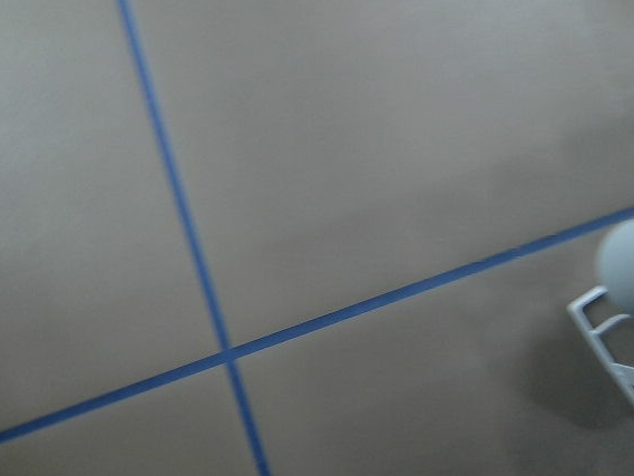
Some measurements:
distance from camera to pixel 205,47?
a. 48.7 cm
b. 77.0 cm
a
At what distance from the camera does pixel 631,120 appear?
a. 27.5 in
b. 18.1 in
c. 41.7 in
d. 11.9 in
b
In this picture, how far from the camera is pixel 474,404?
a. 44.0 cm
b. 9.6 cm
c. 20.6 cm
a
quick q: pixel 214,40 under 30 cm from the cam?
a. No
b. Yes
a
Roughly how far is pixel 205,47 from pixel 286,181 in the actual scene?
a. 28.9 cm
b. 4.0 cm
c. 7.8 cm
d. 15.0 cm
d
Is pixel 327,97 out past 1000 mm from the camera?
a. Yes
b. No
b
